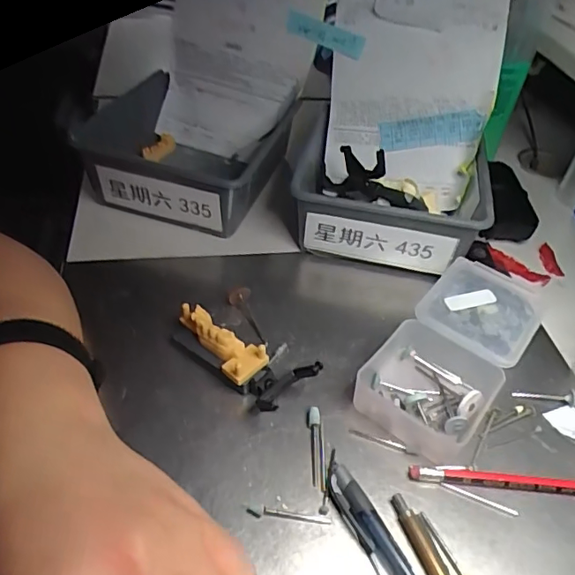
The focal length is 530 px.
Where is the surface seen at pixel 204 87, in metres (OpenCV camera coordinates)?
(-0.081, -0.194, 0.516)

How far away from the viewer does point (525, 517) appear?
0.30 m

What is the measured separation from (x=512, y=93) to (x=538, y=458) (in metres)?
0.37

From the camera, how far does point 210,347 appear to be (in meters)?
0.35

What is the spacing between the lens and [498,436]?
1.109 feet

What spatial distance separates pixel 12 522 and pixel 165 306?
0.21 metres

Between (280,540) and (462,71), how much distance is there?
0.42 m

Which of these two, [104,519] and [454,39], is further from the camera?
[454,39]

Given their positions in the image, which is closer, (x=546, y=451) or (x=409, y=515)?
(x=409, y=515)

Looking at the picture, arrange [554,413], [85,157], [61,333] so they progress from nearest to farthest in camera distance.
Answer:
[61,333], [554,413], [85,157]

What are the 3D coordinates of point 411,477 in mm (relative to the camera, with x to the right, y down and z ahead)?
(72, 111, 310)

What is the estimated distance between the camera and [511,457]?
1.068 feet

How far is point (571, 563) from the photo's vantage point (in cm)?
28.5

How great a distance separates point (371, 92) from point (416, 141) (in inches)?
2.45

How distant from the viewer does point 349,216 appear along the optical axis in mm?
405

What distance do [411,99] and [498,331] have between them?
24.9 cm

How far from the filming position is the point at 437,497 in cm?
30.4

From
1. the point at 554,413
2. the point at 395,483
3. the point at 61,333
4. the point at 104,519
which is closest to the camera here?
the point at 104,519

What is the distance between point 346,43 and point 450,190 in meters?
0.16

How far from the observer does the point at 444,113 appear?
474 mm

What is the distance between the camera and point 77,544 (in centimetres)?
17.4

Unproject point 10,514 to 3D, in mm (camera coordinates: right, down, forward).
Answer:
(-96, 79, 183)

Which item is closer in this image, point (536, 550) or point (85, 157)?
point (536, 550)
